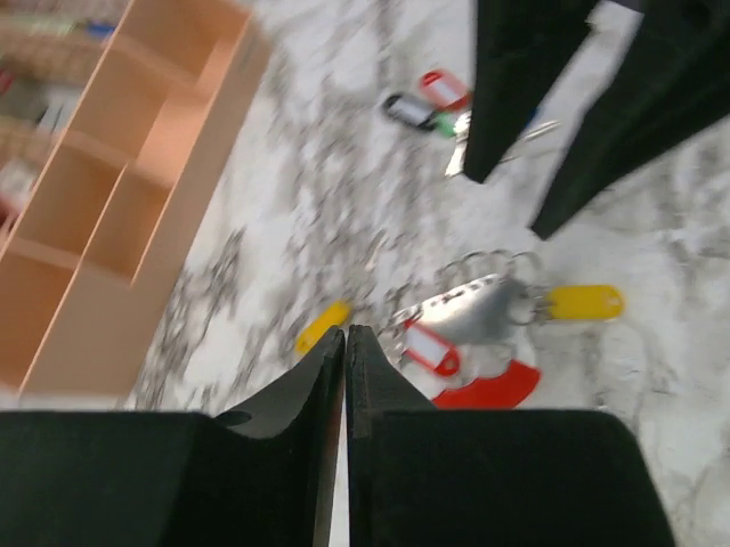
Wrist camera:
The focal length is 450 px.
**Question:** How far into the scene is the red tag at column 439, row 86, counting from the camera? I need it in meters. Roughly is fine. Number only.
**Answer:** 0.35

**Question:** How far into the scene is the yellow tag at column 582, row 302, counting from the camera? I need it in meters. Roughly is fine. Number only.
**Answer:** 0.29

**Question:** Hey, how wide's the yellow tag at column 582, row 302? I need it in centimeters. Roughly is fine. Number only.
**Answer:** 2

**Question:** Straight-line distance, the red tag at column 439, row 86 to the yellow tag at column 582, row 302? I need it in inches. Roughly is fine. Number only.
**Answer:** 8

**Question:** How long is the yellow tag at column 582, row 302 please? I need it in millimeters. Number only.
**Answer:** 45

